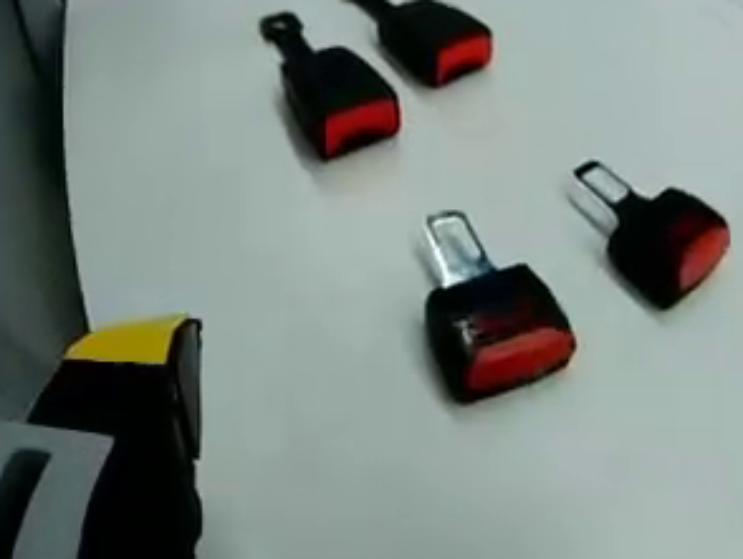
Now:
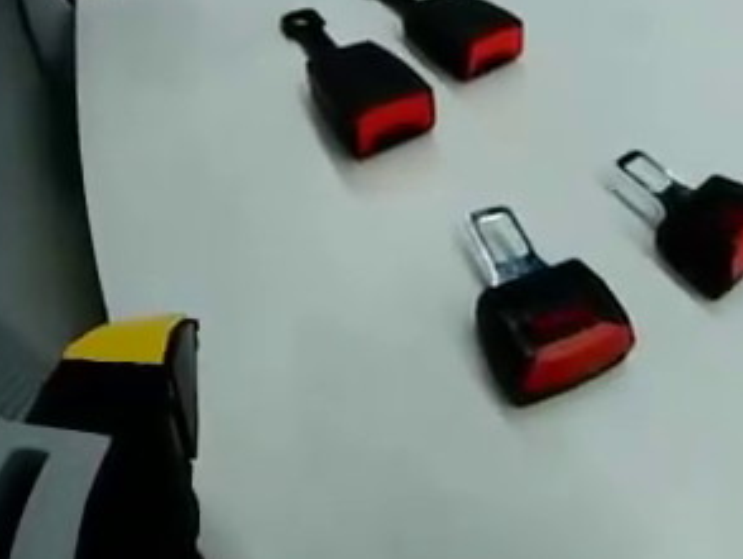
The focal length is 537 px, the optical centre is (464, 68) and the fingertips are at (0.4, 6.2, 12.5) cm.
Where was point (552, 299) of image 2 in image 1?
[498, 303]
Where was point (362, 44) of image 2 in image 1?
[335, 49]
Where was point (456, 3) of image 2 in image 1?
[429, 11]
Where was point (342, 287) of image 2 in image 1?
[303, 284]
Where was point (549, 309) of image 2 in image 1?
[495, 312]
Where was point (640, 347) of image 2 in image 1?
[581, 353]
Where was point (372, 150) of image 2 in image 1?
[338, 152]
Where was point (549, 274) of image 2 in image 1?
[497, 278]
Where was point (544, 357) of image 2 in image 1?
[486, 359]
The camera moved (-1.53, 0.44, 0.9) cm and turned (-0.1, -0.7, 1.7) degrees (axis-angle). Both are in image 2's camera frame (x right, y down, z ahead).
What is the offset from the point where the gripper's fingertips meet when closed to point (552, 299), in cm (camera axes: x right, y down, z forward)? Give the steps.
In image 1: (498, 303)
Lens distortion: too large to triangulate
Estimated depth: about 19.0 cm
Right of the camera: about 3.4 cm
Down from the camera: about 8.8 cm
Offset = (right, down, depth) - fingertips = (3.4, 8.8, 19.0) - (0.4, 6.2, 12.5) = (3.0, 2.6, 6.5) cm
Is that point where the fingertips would close? no
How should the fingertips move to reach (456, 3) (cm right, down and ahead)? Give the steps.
In image 1: (429, 11)
Lens distortion: small
Without the rotation = (429, 11) rotated by (0.1, 0.7, -1.7) degrees = (434, 11)
Disparity in x = 434 - 456 = -22 px
Pixels from centre = 434 - 464 = -30 px
Depth = (focal length * move right - pixels from centre * move ahead) / disparity = (537 * (-1.53) - (-30) * 0.9) / (-22) = (-821.61 - (-27)) / (-22) = -794.61 / (-22) = 36.1 cm
Right of the camera = (x - centre x) * depth / focal length = (456 - 464) * 36.1 / 537 = -0.5 cm
Down from the camera = (y - centre y) * depth / focal length = (3 - 68) * 36.1 / 537 = -4.4 cm
Offset = (right, down, depth) - fingertips = (-0.5, -4.4, 36.1) - (0.4, 6.2, 12.5) = (-0.9, -10.6, 23.6) cm
Is that point where the fingertips would close? no
